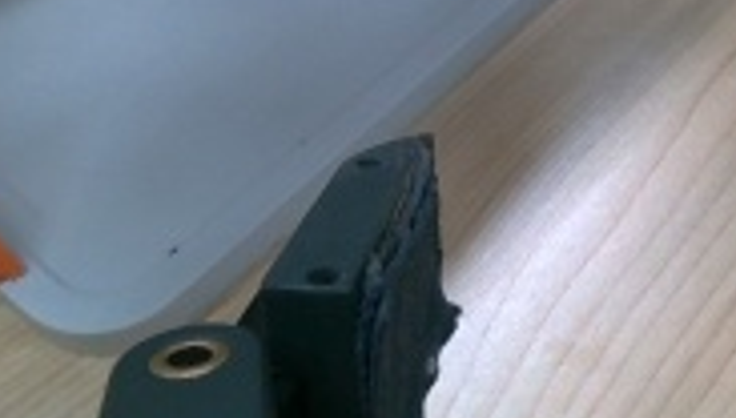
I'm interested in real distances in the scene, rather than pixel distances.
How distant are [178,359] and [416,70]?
17.6 centimetres

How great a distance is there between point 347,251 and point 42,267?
0.148 meters

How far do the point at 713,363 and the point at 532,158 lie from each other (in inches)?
2.89

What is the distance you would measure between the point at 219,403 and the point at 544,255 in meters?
0.160

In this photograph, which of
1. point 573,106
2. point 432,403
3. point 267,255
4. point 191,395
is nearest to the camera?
point 191,395

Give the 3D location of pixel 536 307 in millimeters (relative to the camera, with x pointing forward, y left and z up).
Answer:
(213, -42, -24)

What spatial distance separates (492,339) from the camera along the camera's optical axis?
0.687ft

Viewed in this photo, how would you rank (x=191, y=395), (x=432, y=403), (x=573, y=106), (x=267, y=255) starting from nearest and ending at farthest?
(x=191, y=395) < (x=432, y=403) < (x=267, y=255) < (x=573, y=106)

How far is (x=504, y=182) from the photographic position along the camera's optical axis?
0.233 metres

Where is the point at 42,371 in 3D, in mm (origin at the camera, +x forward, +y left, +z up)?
(212, 70, -36)

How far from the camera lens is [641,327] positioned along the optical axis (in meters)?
0.209

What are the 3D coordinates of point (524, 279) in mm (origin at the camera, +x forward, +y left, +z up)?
(217, -40, -18)

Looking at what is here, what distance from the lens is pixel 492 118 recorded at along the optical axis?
0.802 feet

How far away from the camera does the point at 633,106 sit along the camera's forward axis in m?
0.245

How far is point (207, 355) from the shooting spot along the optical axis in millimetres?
77

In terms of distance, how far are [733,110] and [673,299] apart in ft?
0.224

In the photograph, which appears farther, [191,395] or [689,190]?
[689,190]

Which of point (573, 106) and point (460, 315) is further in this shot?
point (573, 106)

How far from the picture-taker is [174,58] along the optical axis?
0.816ft

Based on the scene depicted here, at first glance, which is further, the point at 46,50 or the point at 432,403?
the point at 46,50

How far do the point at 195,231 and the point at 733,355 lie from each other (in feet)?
0.438

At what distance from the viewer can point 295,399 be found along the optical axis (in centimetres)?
7.9

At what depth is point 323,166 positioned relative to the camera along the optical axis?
0.749ft
